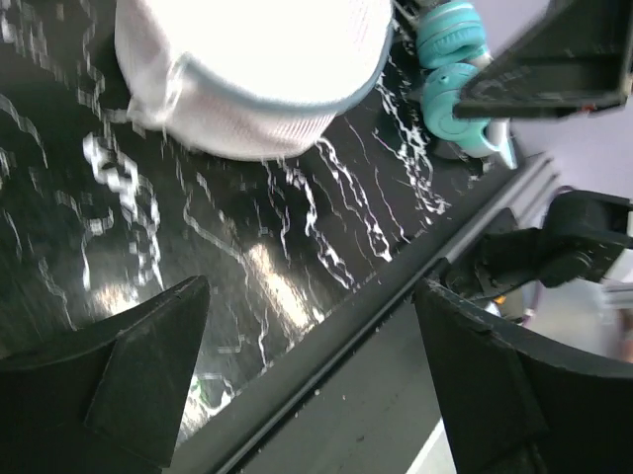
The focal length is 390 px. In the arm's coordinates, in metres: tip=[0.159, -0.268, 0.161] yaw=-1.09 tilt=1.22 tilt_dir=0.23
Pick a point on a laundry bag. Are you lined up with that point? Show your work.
Laundry bag: at (244, 79)
Spot straight below the gripper: (191, 315)
Gap right in the picture ≈ -0.021 m, ignoring height (the point only appears right of the landing spot because of the viewpoint)
Gap up in the picture ≈ 0.109 m
Picture right, in the arm's axes = (cos(yaw), sin(yaw)) = (cos(-1.09), sin(-1.09)) = (0.462, -0.887)
Picture up, in the arm's axes = (-sin(yaw), cos(yaw)) = (0.887, 0.462)
Move = gap right × picture right + gap up × picture up = -0.021 × (0.462, -0.887) + 0.109 × (0.887, 0.462) = (0.087, 0.069) m
New position = tip + move = (0.159, -0.268) + (0.087, 0.069) = (0.246, -0.199) m
Distance to move = √(0.087² + 0.069²) = 0.111 m
Lined up (within 0.02 m)? 0.111 ≥ 0.02, so no
